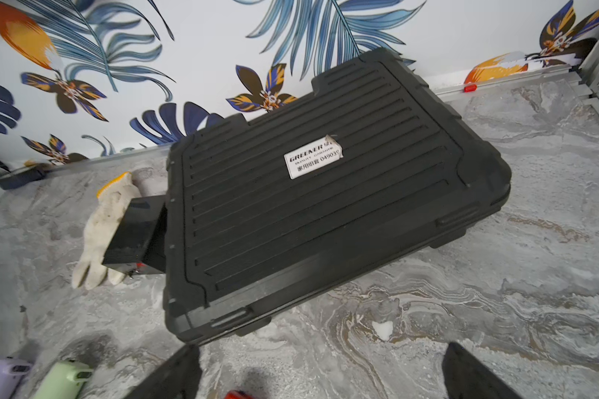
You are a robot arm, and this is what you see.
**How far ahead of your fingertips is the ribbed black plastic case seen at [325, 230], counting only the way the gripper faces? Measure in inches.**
About 5.9 in along the axis.

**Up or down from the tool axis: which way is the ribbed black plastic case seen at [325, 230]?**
You'd move down.

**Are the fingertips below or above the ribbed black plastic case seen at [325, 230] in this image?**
The fingertips appear below the ribbed black plastic case seen at [325, 230] in the image.

